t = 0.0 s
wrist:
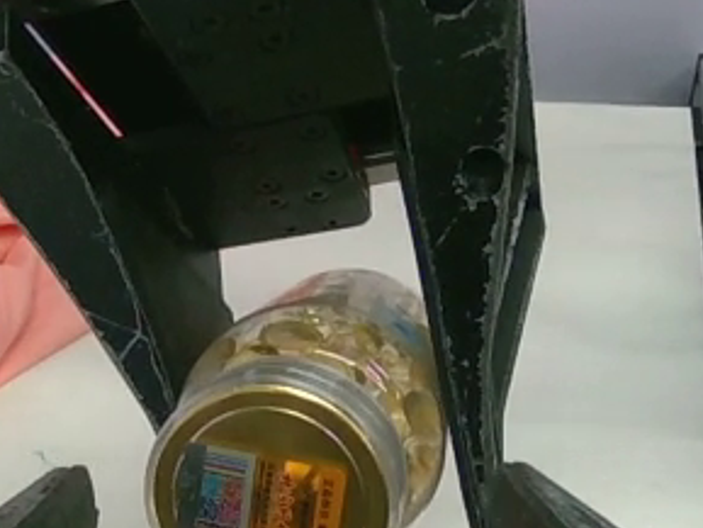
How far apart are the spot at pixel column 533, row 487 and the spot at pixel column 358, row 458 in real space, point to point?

2.6 centimetres

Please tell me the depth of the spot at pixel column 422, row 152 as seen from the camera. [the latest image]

16.0 centimetres

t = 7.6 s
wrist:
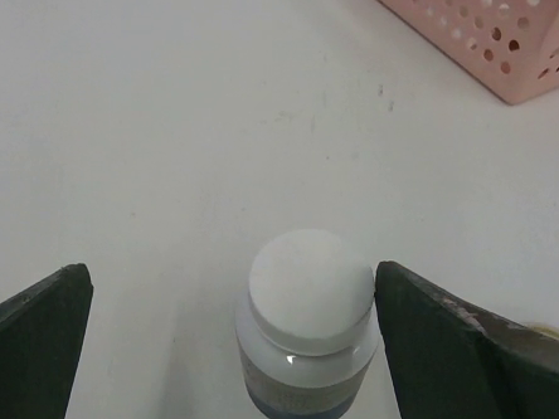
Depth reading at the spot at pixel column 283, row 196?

28.1 centimetres

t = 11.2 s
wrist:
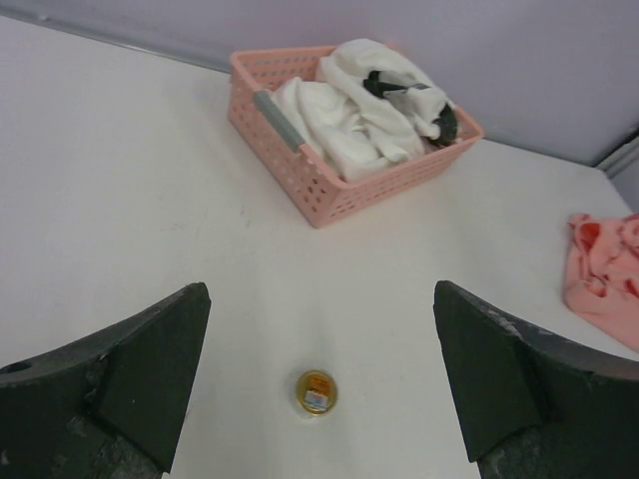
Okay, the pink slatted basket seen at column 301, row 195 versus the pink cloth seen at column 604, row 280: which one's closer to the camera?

the pink slatted basket

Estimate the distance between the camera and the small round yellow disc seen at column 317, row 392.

31.5 centimetres

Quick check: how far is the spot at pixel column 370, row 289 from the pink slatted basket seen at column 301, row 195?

12.6 centimetres

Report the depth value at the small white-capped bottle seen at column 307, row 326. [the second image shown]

14.3 centimetres

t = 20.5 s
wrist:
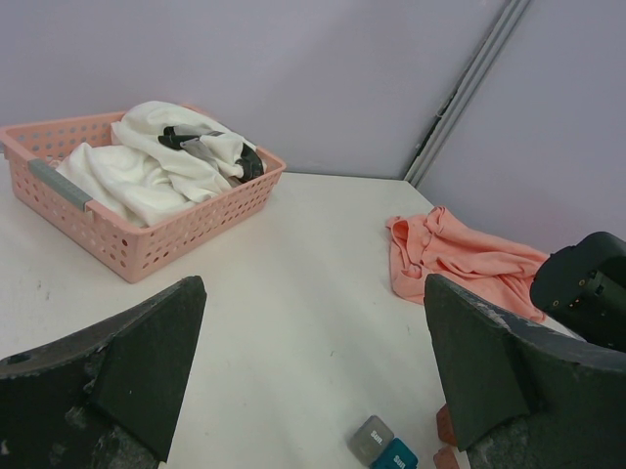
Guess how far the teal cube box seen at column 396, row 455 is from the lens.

34.5 centimetres

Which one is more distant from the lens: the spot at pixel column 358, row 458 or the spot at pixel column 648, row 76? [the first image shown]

the spot at pixel column 648, row 76

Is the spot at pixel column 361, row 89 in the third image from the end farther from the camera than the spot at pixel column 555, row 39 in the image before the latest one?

nope

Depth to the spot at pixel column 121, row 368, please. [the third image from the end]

22.0 centimetres

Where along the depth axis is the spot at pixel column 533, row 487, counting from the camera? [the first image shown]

12.7 centimetres

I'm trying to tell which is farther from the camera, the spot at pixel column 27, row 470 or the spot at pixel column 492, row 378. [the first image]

the spot at pixel column 27, row 470

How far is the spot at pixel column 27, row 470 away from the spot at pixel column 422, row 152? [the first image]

33.8 centimetres

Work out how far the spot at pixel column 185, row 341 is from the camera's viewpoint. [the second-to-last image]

12.2 centimetres

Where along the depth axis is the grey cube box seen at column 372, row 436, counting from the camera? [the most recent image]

35.1 centimetres

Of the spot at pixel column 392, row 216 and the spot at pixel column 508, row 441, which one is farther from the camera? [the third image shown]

the spot at pixel column 392, row 216

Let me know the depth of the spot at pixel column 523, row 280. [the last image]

67.2 centimetres

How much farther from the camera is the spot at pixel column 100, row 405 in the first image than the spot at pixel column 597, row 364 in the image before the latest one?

39.4 centimetres

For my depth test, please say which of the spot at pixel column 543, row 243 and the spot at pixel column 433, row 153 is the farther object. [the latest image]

the spot at pixel column 433, row 153

